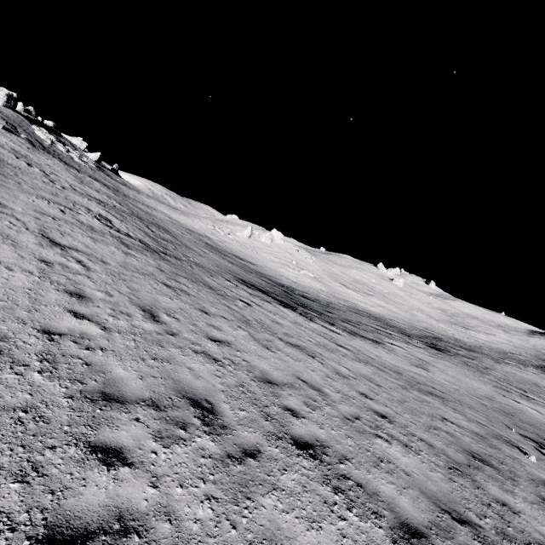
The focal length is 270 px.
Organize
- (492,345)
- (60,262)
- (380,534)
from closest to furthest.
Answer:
(380,534)
(60,262)
(492,345)

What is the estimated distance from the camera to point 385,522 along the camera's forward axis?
4.76 metres

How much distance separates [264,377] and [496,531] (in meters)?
5.88

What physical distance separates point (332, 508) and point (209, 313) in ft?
24.1

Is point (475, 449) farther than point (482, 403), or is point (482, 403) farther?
point (482, 403)

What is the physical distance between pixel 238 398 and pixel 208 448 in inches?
65.9

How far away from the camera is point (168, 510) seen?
3520 mm

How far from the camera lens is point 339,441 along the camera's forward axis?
21.1 feet

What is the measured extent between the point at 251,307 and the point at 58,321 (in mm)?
8742

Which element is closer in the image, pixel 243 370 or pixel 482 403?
pixel 243 370

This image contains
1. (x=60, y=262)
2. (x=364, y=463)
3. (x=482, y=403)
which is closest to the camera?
(x=364, y=463)

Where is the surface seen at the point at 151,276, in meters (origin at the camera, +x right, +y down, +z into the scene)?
(-5.20, 0.16, 11.67)

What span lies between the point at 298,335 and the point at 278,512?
30.1ft

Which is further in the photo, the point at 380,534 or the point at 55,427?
the point at 380,534

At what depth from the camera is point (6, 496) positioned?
299 cm

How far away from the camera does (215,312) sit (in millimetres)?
10984

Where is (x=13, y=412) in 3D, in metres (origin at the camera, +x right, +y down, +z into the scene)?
(-3.68, 1.99, 3.87)

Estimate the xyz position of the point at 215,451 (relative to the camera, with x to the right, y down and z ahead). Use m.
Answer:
(-0.99, 3.08, 4.68)

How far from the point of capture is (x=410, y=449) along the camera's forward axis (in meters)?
7.44

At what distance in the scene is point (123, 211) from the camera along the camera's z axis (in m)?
23.8

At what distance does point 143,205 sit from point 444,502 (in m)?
39.9

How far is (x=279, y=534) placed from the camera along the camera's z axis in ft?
12.5

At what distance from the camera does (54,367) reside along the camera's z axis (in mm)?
4926
